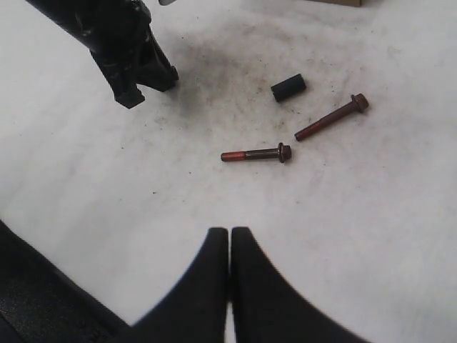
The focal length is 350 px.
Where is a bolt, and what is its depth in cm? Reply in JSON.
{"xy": [359, 103], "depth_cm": 33.0}
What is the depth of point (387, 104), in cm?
33.5
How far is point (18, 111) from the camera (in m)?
0.510
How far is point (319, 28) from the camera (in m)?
0.390
